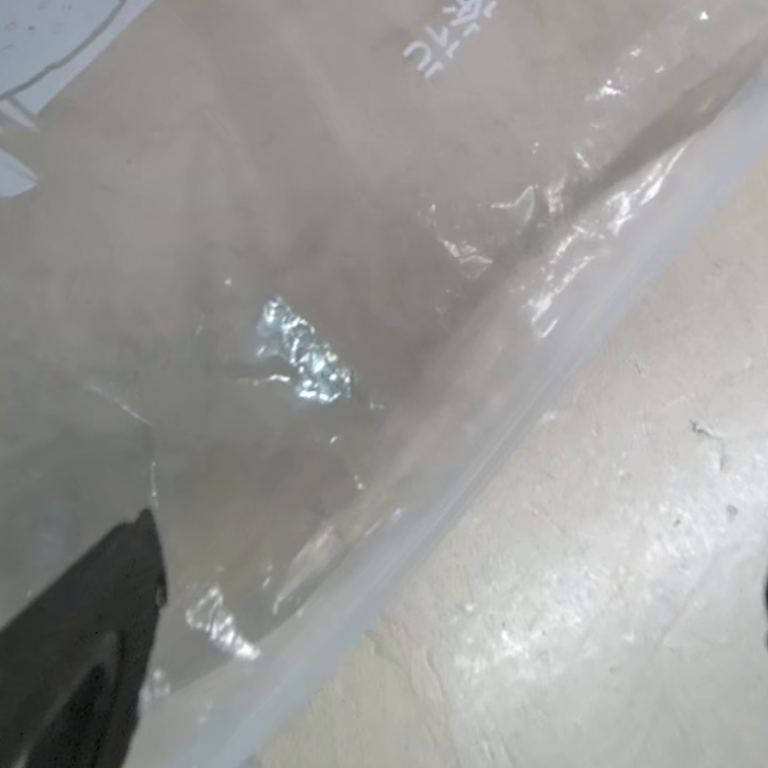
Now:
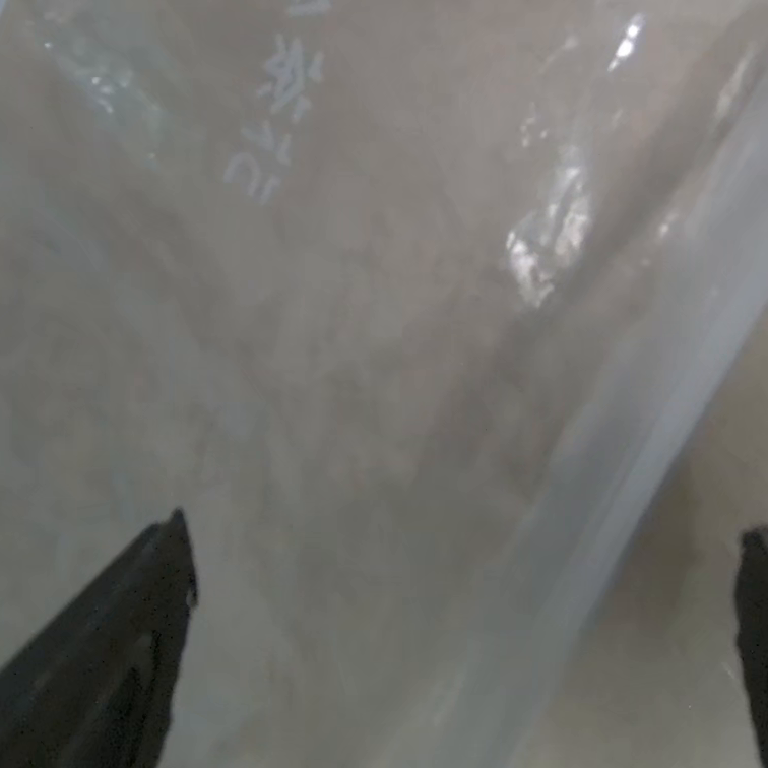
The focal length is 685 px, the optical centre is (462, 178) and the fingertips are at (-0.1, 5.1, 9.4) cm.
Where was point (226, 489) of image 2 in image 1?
[309, 283]
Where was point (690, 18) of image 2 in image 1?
[693, 64]
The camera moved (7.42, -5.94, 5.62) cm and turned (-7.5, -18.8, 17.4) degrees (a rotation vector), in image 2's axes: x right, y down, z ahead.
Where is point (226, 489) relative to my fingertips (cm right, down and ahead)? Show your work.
Match in image 1: (309, 283)
Lens distortion: small
Without the rotation = (309, 283) rotated by (7.5, 18.8, -17.4) degrees = (558, 198)
Shift in x = 558 − 226 = 332 px
Pixels from centre = 558 − 462 = 96 px
Depth = (focal length × move right − pixels from centre × move ahead) / shift = (685 × 7.42 − 96 × 5.62) / 332 = (5082.7 − 539.52) / 332 = 4543.18 / 332 = 13.7 cm
Right of the camera ≈ -4.7 cm
Down from the camera ≈ 5.8 cm
From the fingertips = (right, down, depth) − fingertips = (-4.7, 5.8, 13.7) − (-0.1, 5.1, 9.4) = (-4.6, 0.7, 4.3) cm
If I closed now, would that point be between the fingertips? no
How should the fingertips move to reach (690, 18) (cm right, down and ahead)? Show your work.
Match in image 1: (693, 64)
Lens distortion: small
Without the rotation = (693, 64) rotated by (7.5, 18.8, -17.4) degrees = (925, -180)
Shift in x = 925 − 690 = 235 px
Pixels from centre = 925 − 462 = 463 px
Depth = (focal length × move right − pixels from centre × move ahead) / shift = (685 × 7.42 − 463 × 5.62) / 235 = (5082.7 − 2602.06) / 235 = 2480.64 / 235 = 10.6 cm
Right of the camera ≈ 3.5 cm
Down from the camera ≈ -2.3 cm
From the fingertips = (right, down, depth) − fingertips = (3.5, -2.3, 10.6) − (-0.1, 5.1, 9.4) = (3.6, -7.4, 1.2) cm
If I closed now, would that point be between the fingertips? no
